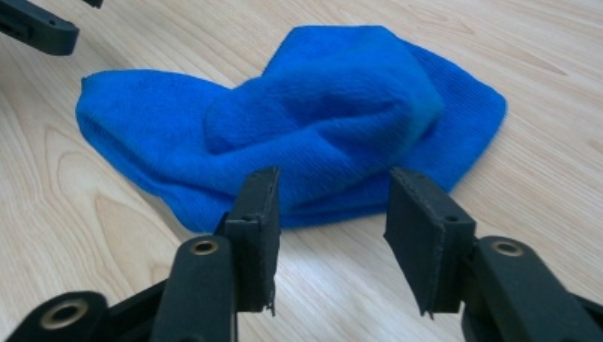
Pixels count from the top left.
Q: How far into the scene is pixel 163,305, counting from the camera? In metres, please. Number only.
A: 0.052
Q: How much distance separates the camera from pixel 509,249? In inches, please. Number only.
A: 2.6
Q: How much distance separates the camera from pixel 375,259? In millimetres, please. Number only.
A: 155
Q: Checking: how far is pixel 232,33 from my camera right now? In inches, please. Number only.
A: 10.3
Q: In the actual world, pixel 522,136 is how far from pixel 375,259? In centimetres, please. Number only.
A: 12.5
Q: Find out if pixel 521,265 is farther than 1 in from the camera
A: Yes
